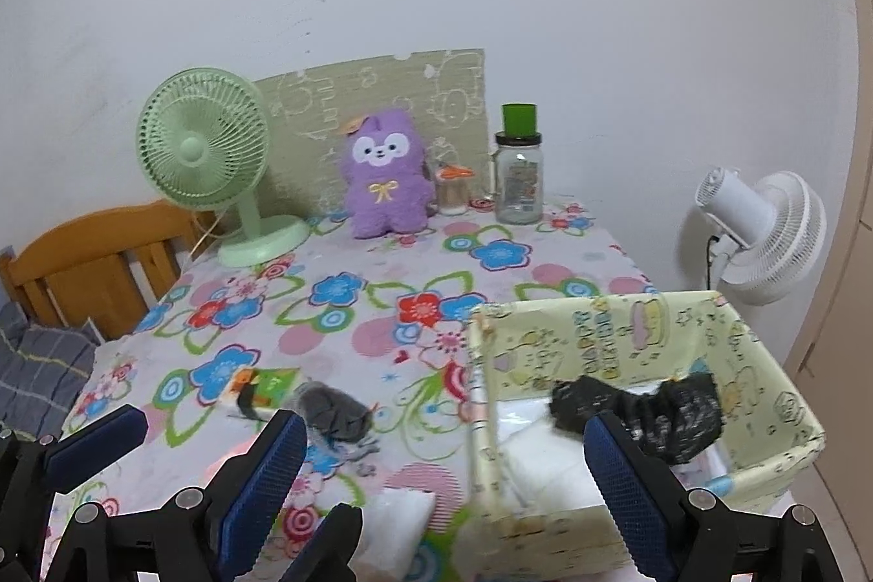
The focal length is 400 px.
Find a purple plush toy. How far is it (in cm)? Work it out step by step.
Pixel: (390, 174)
Edges: (345, 178), (425, 169)
Size in pixels = √((425 - 345)² + (178 - 169)²) = 81 px
Real size ≈ 12.7 cm
Distance = focal length × real size / size in pixels = 400 × 12.7 / 81 = 62.7 cm
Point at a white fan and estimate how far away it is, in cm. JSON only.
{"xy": [765, 222], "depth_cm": 54.6}
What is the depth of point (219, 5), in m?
0.473
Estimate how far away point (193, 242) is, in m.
0.693
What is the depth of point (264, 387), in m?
0.311
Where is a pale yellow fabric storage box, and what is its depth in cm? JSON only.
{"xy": [765, 384], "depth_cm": 18.6}
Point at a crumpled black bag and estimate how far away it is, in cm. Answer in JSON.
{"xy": [674, 416], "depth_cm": 18.7}
